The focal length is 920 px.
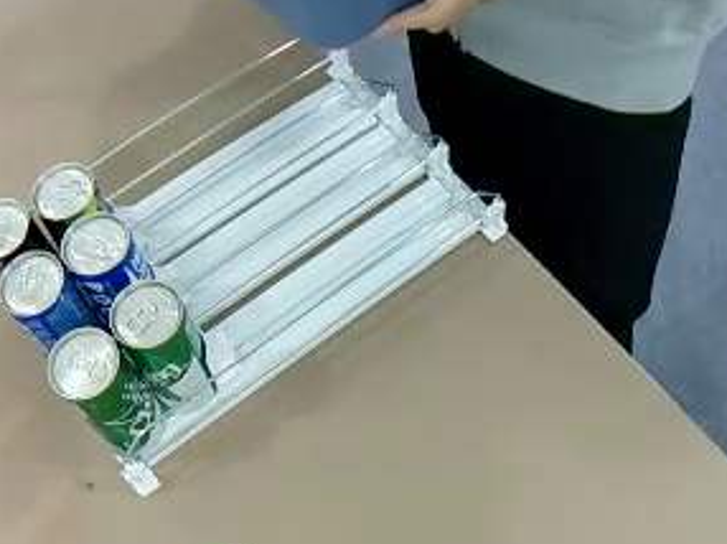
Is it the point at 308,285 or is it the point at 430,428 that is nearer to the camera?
the point at 430,428

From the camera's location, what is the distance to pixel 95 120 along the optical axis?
87.4 cm

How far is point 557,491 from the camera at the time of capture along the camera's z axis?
679 millimetres

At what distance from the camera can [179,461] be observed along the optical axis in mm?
710

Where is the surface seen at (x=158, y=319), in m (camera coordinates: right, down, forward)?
(-0.140, 0.031, 0.612)

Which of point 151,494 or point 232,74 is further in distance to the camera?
point 232,74

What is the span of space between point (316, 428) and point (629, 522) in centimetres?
25.5

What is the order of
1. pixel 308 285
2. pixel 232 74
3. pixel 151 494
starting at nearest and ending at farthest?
pixel 151 494 → pixel 308 285 → pixel 232 74

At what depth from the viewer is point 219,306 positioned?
0.76m

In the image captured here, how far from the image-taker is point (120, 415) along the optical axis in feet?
2.09

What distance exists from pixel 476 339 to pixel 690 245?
1.18 m

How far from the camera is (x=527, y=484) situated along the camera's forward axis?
2.243 ft

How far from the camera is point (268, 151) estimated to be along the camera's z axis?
83.3 centimetres

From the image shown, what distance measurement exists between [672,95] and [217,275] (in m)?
0.45

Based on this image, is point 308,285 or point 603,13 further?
point 308,285

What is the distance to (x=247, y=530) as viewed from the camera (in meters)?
0.68

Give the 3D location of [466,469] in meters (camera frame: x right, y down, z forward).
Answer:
(0.078, 0.152, 0.693)

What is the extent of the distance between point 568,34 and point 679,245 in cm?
113.3

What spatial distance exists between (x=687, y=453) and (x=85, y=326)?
1.574 feet

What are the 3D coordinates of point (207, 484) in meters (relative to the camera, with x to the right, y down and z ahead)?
(-0.125, 0.165, 0.700)

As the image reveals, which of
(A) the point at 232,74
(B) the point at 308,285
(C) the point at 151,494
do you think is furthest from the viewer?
(A) the point at 232,74

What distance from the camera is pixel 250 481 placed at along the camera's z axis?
0.70 metres

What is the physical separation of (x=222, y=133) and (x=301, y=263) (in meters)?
0.17
